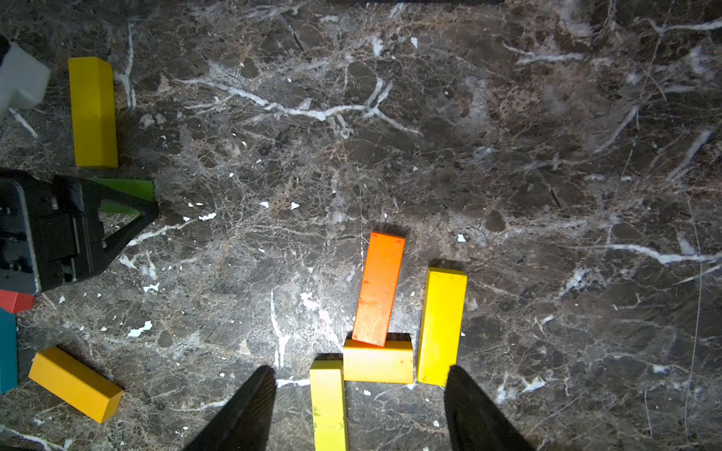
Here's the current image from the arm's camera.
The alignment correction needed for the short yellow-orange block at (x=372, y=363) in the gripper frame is 0.5 inches to the right and 4.2 inches down.
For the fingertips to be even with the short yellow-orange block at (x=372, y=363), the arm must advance 3.3 inches.
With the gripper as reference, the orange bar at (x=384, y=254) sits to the right.
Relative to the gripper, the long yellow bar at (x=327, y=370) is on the left.
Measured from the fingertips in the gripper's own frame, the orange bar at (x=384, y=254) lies 0.8 inches to the right, 0.9 inches down and 4.6 inches forward.
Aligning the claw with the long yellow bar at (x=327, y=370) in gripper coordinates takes 1.1 inches to the left and 4.6 inches down.
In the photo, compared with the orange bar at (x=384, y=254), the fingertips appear lower.
